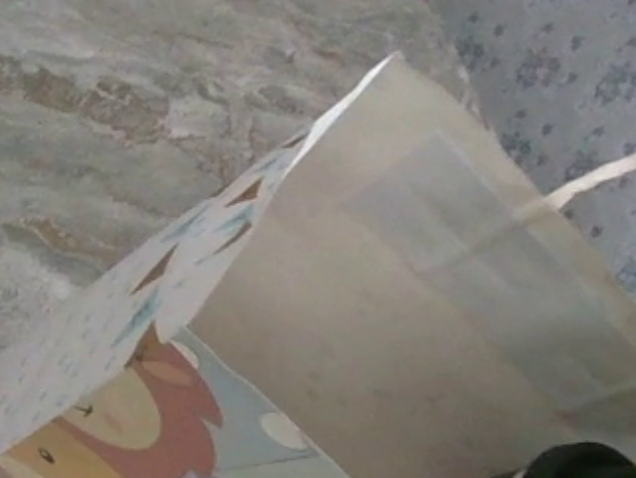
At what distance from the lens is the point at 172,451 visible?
0.531 ft

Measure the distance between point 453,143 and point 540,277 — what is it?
2.08 inches

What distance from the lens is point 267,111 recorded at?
1.871 feet

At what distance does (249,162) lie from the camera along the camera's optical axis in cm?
53.6

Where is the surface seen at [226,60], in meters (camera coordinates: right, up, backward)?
(-0.066, 0.127, -0.565)

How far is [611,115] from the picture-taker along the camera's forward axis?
2.498 feet

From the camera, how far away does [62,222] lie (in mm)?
426

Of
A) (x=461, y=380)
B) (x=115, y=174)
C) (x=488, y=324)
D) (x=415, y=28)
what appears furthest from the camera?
(x=415, y=28)

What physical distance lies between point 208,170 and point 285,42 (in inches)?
6.22

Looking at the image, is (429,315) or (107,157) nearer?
(429,315)

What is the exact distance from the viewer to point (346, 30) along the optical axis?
2.216 ft

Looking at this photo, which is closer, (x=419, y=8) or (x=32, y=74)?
(x=32, y=74)

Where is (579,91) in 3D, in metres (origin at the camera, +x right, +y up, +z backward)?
(0.257, 0.144, -0.780)

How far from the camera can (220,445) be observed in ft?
0.502

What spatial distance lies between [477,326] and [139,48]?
1.128 feet

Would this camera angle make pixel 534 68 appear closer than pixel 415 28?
No

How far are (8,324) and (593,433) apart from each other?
0.911ft

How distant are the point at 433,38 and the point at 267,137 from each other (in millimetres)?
276

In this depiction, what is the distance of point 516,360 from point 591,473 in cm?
5.0

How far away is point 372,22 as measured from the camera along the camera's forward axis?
70.5 cm

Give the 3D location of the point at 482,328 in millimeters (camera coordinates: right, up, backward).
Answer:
(55, -30, -260)

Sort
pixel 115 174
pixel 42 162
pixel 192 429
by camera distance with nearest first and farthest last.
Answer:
pixel 192 429 < pixel 42 162 < pixel 115 174

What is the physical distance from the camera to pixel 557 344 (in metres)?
0.251
